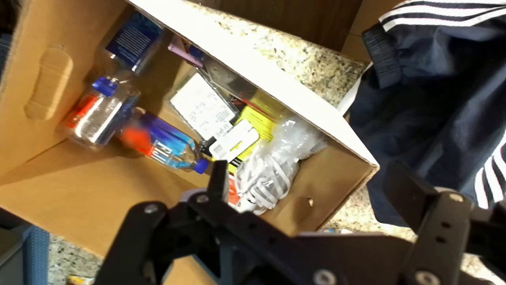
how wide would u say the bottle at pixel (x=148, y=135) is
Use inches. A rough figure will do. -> About 3 inches
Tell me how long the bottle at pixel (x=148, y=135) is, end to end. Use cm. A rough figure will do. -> About 17 centimetres
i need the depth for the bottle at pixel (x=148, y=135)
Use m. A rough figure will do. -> About 0.53 metres
